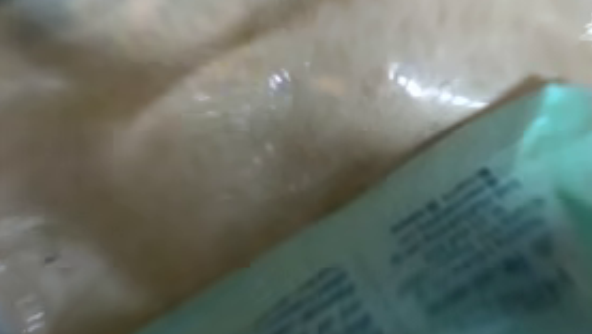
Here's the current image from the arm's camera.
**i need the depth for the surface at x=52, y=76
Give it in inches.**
Approximately 5.3 in

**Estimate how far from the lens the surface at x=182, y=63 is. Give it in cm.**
Approximately 13.1 cm

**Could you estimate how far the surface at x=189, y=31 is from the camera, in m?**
Approximately 0.130 m

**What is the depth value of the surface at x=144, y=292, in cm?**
Approximately 13.0 cm

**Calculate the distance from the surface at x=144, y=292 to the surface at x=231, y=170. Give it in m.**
Approximately 0.028 m

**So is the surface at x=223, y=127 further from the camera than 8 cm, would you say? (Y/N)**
Y

